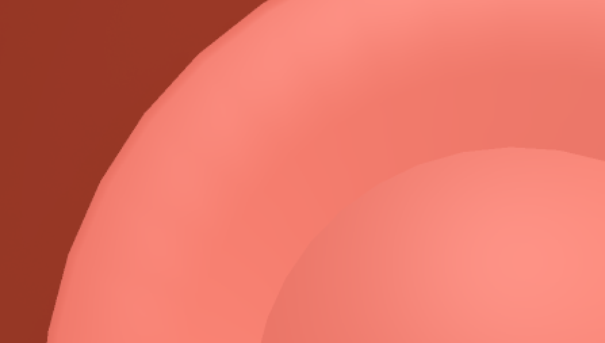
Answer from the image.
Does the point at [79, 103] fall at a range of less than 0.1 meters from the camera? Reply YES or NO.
NO

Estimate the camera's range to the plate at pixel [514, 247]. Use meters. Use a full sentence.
The depth of the plate at pixel [514, 247] is 0.175 meters.

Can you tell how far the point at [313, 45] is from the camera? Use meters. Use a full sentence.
The camera is separated from the point at [313, 45] by 0.179 meters.

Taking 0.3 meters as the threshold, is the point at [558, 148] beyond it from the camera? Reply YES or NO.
NO

